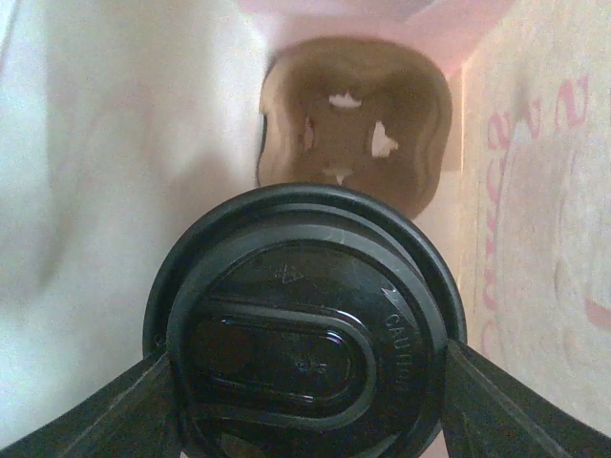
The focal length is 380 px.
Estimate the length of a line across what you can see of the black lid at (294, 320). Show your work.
Real size ≈ 8.4 cm
Endpoints: (145, 321), (464, 320)
Size in pixels = √((464 - 145)² + (321 - 320)²) = 319 px
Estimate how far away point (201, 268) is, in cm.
8.6
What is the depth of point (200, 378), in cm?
8.9
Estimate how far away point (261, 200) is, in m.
0.097
